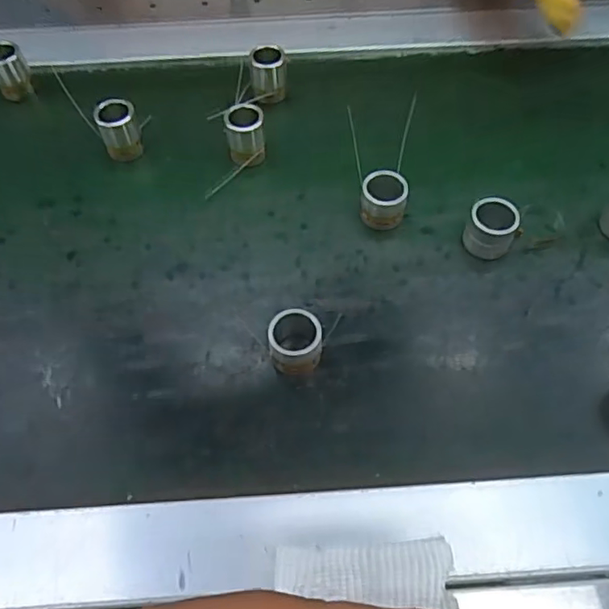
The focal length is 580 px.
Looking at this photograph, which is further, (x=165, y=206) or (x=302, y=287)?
(x=165, y=206)

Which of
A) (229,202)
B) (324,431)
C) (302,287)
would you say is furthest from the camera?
(229,202)

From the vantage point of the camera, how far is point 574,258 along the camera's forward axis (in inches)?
12.48

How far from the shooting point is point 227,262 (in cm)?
32.1

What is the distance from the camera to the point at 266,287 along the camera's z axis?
31.2cm

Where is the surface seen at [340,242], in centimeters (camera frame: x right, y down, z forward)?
(2.0, -3.5, 32.5)

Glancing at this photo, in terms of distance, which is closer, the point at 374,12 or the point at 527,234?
the point at 527,234

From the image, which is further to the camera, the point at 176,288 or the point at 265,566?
the point at 176,288

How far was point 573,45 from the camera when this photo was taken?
1.368 feet

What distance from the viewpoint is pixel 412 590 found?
0.724ft

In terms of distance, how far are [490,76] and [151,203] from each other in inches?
9.50

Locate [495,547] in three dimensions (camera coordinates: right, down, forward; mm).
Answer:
(76, 97, 233)

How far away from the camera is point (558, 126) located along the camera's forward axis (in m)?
0.370

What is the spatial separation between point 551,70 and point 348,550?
0.346 metres

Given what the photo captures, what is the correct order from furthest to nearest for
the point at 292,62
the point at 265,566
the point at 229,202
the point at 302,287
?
the point at 292,62 > the point at 229,202 > the point at 302,287 > the point at 265,566

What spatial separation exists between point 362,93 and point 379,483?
250 millimetres

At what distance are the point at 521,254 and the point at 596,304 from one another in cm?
4.6

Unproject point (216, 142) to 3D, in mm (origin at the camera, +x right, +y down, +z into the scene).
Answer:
(-56, -104, 372)

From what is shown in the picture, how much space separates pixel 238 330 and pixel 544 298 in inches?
6.29

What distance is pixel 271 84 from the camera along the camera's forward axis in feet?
1.236

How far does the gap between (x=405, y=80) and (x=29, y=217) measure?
25.2 cm

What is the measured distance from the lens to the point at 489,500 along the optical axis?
0.244 metres

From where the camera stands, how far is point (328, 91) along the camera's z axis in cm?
38.5
